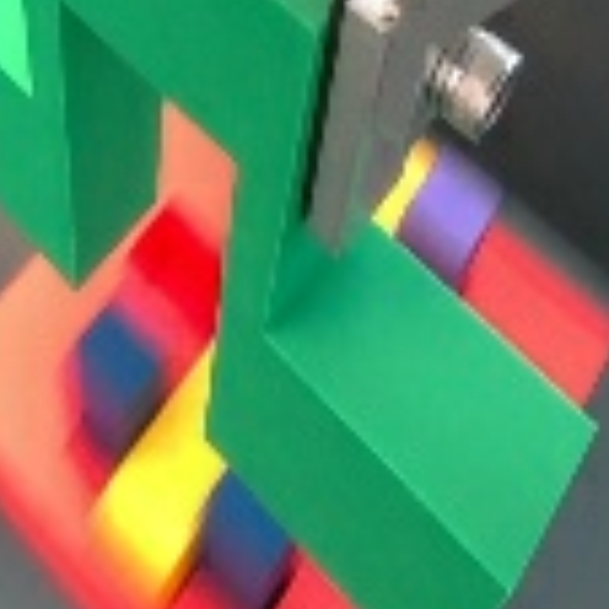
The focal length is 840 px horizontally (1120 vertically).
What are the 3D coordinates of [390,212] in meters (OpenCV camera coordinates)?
(0.038, -0.032, 0.399)

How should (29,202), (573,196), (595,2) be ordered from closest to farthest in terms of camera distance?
1. (29,202)
2. (595,2)
3. (573,196)

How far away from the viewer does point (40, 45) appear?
0.479ft

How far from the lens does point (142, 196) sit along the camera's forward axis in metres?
0.20

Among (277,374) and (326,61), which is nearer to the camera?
(326,61)

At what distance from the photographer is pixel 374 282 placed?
153mm

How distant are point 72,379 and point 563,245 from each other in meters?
0.30

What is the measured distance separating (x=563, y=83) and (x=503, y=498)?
1.156 ft

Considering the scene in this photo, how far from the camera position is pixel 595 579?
1.438 ft

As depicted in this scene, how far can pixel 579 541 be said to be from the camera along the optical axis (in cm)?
44.4

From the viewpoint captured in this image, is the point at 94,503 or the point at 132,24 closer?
the point at 132,24

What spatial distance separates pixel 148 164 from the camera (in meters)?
0.19

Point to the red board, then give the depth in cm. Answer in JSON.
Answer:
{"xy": [18, 412], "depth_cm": 36.3}

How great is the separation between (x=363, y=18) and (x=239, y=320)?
0.05m

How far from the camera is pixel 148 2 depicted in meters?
0.12

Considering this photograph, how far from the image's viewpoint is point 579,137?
1.535 ft

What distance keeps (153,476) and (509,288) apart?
19.1 cm

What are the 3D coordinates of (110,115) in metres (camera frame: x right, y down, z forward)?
(-0.039, -0.029, 0.167)
